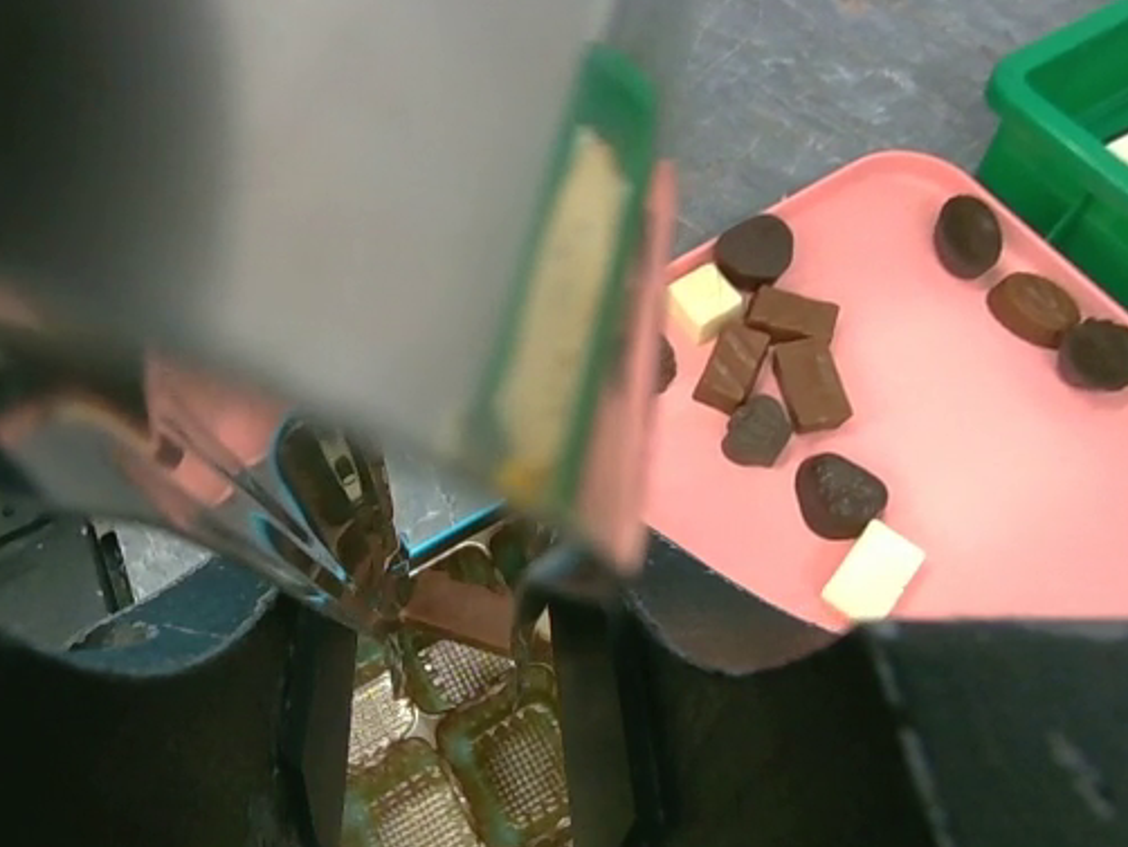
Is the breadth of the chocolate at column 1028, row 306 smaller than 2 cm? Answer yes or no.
No
